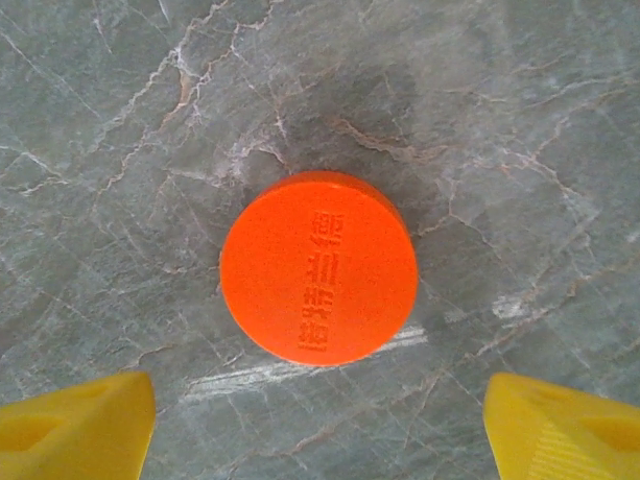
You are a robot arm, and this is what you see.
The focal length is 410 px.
real distance the cap near (x=318, y=265) to the spot at pixel (x=146, y=180): 6 cm
lens-to-spot at pixel (x=47, y=218) distance: 12 cm
the cap near (x=318, y=265) observed depth: 10 cm
lens-to-spot at pixel (x=260, y=147) distance: 11 cm
viewer distance to the spot at pixel (x=146, y=180): 12 cm
foreground pick, the spot at pixel (x=254, y=328) vs the spot at pixel (x=322, y=436): The spot at pixel (x=254, y=328)
measured distance the spot at pixel (x=139, y=242) to the spot at pixel (x=260, y=147): 5 cm
the spot at pixel (x=308, y=160) depth: 11 cm
